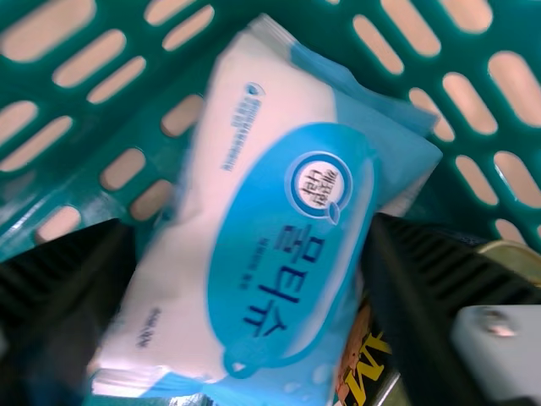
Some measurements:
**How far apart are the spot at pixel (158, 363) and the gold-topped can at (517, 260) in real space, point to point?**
0.13 m.

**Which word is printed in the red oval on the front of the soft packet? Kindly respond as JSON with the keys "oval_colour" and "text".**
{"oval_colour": "blue, not red", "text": "물티슈"}

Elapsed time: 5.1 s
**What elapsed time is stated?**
5.1 s

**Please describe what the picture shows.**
A blue and white soft packet with Korean lettering lies in a slotted plastic basket, with black ridged gripper fingers on either side of it and a partly visible can at the right.

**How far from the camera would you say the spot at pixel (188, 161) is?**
0.10 m.

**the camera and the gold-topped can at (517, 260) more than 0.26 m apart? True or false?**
False.

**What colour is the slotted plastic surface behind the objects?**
Dark green

